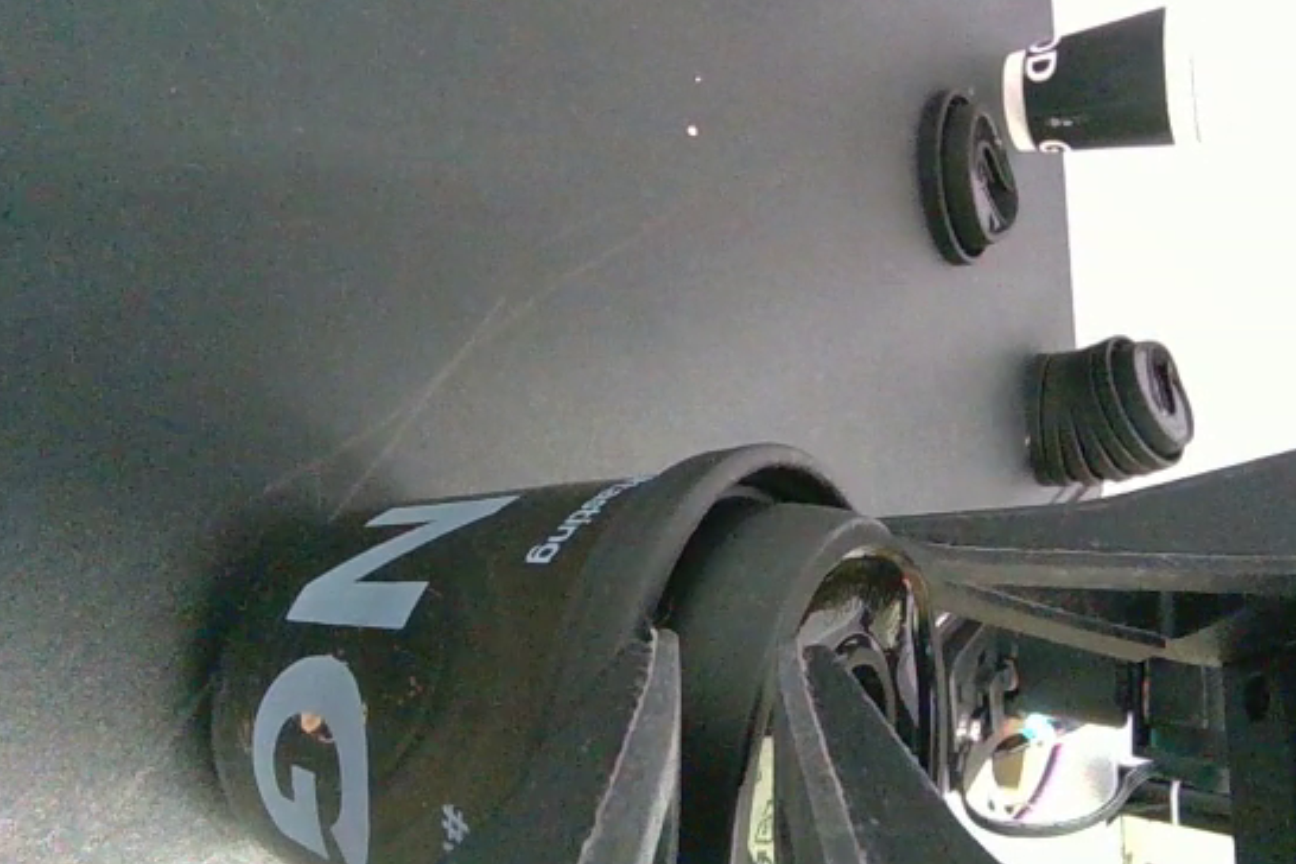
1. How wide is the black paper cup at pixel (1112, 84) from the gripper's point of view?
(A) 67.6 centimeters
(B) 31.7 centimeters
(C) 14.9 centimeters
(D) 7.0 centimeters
D
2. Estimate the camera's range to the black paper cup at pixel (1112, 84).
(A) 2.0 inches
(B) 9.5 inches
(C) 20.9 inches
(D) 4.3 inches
C
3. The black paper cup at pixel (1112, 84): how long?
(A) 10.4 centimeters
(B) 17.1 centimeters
A
